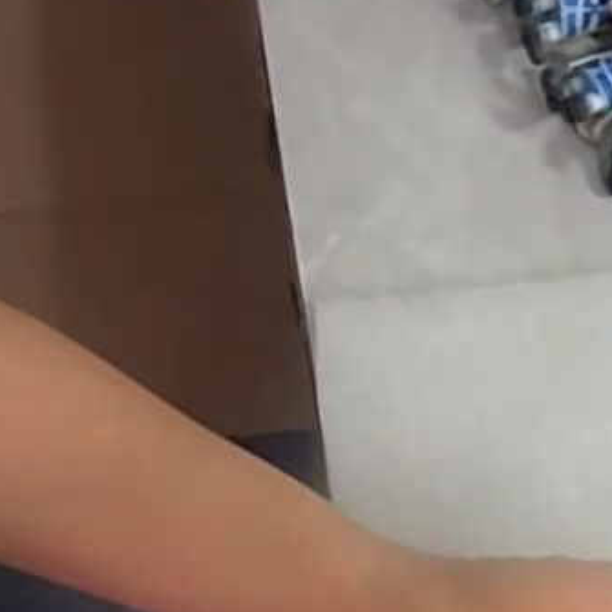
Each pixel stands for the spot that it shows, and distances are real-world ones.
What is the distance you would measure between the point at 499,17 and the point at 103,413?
214 millimetres

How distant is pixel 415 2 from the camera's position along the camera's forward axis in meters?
0.402

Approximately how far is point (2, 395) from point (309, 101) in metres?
0.151

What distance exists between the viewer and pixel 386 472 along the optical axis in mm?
349

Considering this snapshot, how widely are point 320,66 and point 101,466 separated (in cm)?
16.8

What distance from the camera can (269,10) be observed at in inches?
15.54

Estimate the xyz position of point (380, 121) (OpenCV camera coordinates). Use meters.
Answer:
(0.028, -0.068, 0.381)

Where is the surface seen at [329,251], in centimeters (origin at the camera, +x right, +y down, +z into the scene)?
(0.8, -2.0, 36.8)

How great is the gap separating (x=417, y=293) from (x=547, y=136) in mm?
82

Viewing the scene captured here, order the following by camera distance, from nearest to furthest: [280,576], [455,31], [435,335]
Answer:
[280,576] < [435,335] < [455,31]

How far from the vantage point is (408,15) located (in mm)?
400

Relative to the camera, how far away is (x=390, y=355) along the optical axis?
0.359 metres

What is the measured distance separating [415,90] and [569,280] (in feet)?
0.298

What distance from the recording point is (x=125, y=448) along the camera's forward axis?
1.039 ft

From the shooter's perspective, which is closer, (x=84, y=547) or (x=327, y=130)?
(x=84, y=547)

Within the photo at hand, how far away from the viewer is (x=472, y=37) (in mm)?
399

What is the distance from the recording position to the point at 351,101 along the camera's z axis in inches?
15.07

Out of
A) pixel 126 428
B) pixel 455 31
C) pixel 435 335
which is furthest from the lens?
pixel 455 31

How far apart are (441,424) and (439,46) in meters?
0.146

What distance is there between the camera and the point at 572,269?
0.368m

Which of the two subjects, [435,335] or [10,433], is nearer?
[10,433]

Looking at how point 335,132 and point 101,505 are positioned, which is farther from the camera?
point 335,132

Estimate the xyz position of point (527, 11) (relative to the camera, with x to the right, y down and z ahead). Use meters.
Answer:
(0.083, -0.110, 0.381)
